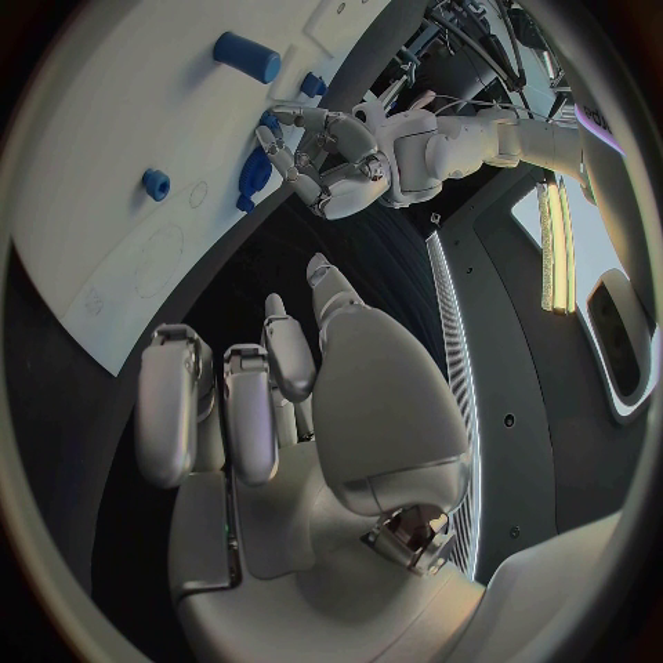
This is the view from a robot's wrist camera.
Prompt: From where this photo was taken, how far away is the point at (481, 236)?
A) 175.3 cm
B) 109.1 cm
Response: A) 175.3 cm

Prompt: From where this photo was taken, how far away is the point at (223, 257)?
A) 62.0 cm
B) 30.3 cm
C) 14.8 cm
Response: B) 30.3 cm

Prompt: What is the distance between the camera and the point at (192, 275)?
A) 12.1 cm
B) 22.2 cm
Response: B) 22.2 cm

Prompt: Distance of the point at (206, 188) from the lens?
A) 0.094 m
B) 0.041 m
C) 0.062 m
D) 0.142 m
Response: D) 0.142 m

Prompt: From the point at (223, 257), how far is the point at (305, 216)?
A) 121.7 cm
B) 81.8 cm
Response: B) 81.8 cm

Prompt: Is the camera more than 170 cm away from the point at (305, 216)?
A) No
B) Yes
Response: A) No

